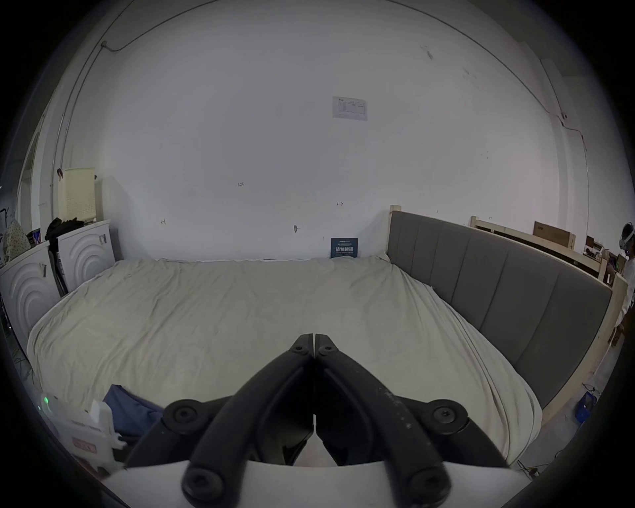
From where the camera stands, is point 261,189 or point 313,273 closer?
point 313,273

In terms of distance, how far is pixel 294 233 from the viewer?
3.775 ft

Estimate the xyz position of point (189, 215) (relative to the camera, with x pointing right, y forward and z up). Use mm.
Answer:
(-857, 1046, 263)

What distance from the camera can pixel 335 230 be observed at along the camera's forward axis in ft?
3.827

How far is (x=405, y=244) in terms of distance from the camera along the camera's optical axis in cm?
88.0

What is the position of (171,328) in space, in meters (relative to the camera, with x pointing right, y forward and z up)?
(-0.452, 0.438, -0.228)

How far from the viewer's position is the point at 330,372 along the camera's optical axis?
0.234 ft

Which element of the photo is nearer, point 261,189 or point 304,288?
point 304,288

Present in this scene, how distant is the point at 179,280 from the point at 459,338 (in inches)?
44.55

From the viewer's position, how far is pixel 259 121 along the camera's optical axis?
922mm

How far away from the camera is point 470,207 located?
118.3 cm

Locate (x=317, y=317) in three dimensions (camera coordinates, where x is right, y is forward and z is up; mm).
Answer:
(-2, 560, -196)

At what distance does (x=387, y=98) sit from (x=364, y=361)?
1.455 meters

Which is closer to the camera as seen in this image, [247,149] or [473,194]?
[247,149]

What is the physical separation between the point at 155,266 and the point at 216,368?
96.5 centimetres

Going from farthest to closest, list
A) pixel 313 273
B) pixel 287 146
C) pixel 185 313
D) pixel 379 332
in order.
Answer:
pixel 287 146
pixel 313 273
pixel 185 313
pixel 379 332

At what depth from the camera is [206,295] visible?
64.9cm

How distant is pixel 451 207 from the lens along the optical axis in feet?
3.852

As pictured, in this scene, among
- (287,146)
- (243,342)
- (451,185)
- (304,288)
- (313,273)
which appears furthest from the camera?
(451,185)

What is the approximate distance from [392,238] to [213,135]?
1.285 meters

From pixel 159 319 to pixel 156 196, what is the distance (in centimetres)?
103.0

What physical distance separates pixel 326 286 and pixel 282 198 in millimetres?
619

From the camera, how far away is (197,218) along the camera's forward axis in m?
1.061
